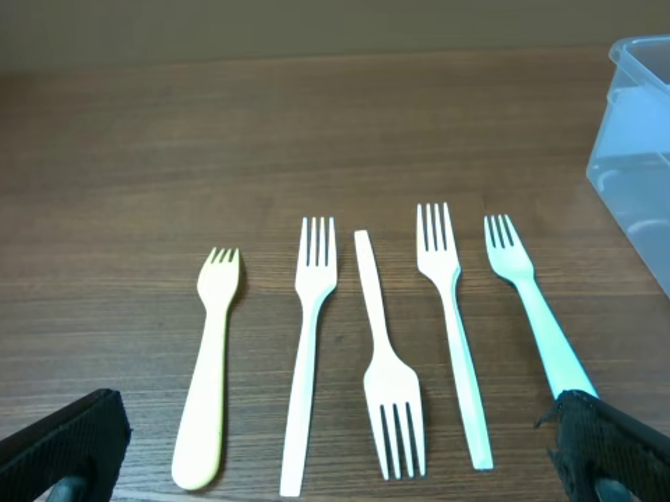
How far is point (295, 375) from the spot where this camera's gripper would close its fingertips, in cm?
15.8

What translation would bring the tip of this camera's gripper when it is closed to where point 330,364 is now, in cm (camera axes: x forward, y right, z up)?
(15.8, -0.4, -2.9)

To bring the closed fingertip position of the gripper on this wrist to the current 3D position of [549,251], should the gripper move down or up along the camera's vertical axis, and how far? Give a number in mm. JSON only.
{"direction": "up", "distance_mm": 34}

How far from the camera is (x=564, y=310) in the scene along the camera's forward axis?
26.8 centimetres

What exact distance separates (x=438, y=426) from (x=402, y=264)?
11.2 centimetres

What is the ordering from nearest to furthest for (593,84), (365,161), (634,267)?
(634,267)
(365,161)
(593,84)

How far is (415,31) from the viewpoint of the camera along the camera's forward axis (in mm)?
543

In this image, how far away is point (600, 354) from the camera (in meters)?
0.24

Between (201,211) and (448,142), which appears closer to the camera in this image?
(201,211)

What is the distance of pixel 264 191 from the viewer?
1.216 ft

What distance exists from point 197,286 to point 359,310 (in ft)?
0.34

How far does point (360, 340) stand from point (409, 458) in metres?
0.07

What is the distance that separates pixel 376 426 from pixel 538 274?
14.8cm

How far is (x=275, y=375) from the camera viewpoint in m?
0.25

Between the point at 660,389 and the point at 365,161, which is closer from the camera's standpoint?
the point at 660,389

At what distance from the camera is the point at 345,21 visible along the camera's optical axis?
540mm

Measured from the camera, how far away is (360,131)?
0.43 m

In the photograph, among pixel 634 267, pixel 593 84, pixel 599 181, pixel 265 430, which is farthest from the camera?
pixel 593 84

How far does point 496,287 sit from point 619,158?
130 millimetres

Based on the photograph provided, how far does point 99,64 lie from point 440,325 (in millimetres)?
563

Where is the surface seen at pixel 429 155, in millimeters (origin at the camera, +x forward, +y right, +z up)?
(393, 82, 83)

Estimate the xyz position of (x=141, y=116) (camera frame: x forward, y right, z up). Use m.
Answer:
(0.479, -0.203, 0.142)

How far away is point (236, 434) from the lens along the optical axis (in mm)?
228

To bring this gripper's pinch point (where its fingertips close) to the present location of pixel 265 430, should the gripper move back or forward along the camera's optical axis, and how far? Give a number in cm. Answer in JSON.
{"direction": "forward", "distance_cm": 13.3}

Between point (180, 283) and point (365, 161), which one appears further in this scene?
point (365, 161)

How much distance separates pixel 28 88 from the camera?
1.805 feet

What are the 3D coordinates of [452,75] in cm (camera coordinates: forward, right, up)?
(50.0, 13.1, 19.5)
